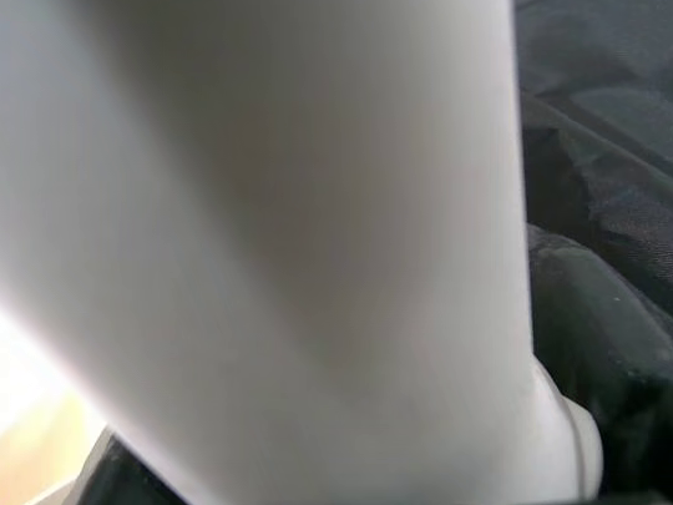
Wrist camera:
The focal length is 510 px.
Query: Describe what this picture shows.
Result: A smooth, pale grey-white object fills most of the view up close, with wrinkled dark fabric and a black object to its right and a bright patch at the lower left.
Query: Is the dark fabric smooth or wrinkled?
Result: The dark fabric is wrinkled.
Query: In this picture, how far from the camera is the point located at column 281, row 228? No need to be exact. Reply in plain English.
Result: About 2 in from the camera.
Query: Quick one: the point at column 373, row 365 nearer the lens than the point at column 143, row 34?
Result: No
